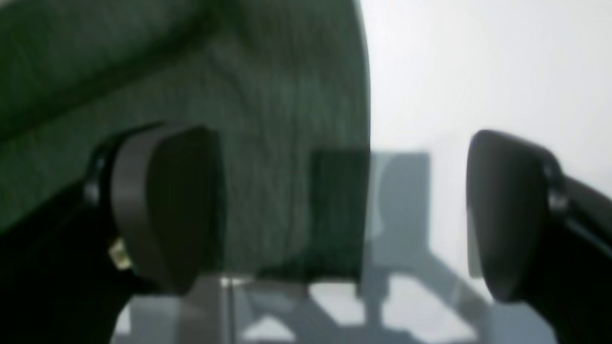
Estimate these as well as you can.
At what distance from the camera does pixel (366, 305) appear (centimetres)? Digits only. 11.9
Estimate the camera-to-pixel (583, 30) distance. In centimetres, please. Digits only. 9.7
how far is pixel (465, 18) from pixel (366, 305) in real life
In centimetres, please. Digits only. 8.5
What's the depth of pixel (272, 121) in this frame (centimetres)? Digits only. 11.1
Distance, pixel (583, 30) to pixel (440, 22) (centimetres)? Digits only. 3.6
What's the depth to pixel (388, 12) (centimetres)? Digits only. 10.3
